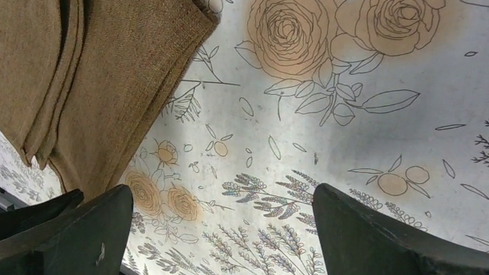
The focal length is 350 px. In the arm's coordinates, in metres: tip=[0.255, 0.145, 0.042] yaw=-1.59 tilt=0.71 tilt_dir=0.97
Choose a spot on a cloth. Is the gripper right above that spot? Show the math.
Cloth: pixel (100, 30)
Going straight down, the gripper lands at: (266, 153)
Gap right in the image: about -0.109 m
Gap up in the image: about 0.051 m
Image right, in the arm's axes = (cos(yaw), sin(yaw)) = (cos(-1.59), sin(-1.59)) = (-0.019, -1.000)
Image up, in the arm's axes = (-sin(yaw), cos(yaw)) = (1.000, -0.019)
Move = gap right * image right + gap up * image up = -0.109 * (-0.019, -1.000) + 0.051 * (1.000, -0.019) = (0.053, 0.108) m
Target = tip + move = (0.255, 0.145) + (0.053, 0.108) = (0.308, 0.253) m
Distance to move = sqrt(0.053^2 + 0.108^2) = 0.120 m
Lined up (within 0.02 m)? 0.120 >= 0.02, so no
